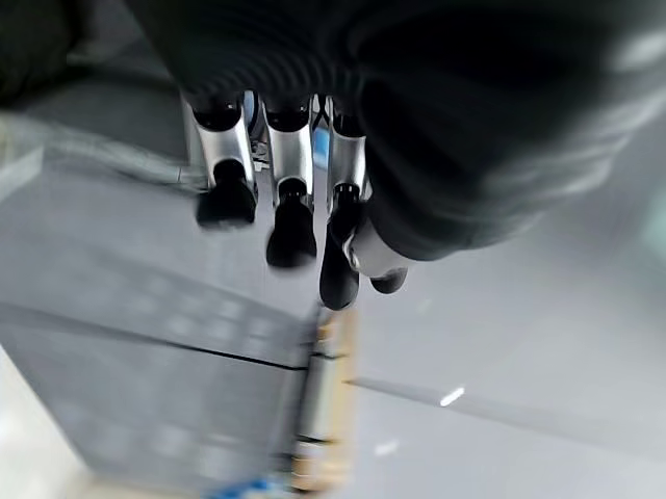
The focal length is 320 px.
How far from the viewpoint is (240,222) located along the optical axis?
0.13 meters

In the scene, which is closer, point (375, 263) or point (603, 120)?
point (603, 120)

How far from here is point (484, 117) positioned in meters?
0.05

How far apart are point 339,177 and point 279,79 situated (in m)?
0.07

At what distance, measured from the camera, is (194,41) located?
6.5 cm

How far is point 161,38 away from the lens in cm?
6.7

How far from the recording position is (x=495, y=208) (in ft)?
0.20

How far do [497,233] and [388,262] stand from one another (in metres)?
0.04

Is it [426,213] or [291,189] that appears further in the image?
[291,189]

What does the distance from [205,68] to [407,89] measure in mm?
46

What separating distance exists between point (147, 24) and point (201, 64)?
0.040ft

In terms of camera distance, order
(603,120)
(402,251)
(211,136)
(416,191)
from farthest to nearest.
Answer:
1. (211,136)
2. (402,251)
3. (416,191)
4. (603,120)

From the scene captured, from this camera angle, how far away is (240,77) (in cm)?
7.0

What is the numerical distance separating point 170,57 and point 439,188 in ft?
0.21

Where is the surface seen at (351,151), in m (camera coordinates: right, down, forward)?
(0.005, -0.047, 0.129)

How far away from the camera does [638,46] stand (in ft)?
0.13

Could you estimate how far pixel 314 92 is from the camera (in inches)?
2.72

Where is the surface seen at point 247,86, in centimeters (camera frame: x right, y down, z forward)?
(-2.1, -4.1, 7.3)

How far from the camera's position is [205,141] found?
0.13 m

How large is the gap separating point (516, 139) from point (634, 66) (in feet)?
0.05

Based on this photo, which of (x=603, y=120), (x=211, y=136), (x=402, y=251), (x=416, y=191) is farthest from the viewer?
(x=211, y=136)

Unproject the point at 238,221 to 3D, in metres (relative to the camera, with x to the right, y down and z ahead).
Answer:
(-0.041, -0.019, 0.131)
